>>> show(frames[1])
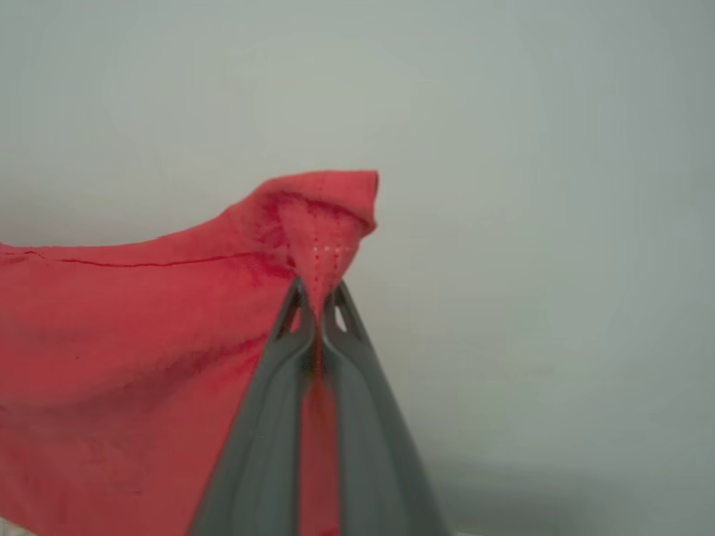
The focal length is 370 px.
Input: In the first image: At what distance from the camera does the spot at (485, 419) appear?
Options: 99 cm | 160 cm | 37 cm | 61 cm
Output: 37 cm
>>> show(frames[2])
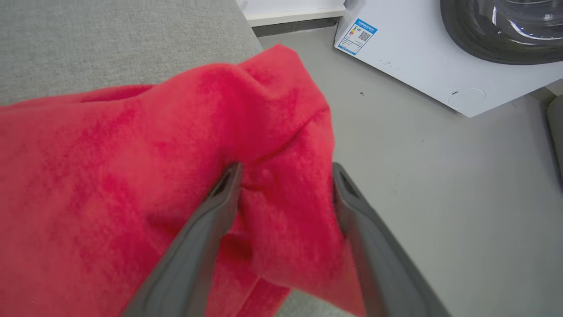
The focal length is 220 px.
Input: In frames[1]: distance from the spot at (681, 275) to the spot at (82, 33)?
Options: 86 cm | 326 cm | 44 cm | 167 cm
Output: 44 cm
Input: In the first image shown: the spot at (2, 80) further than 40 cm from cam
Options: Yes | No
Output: No
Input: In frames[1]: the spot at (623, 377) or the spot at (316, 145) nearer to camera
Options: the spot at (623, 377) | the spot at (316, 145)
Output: the spot at (316, 145)
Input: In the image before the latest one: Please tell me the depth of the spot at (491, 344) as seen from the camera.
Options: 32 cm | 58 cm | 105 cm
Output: 32 cm
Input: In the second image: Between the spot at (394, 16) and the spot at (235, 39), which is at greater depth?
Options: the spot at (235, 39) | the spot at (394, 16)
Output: the spot at (394, 16)
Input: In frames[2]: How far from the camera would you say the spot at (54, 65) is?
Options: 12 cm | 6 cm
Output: 12 cm
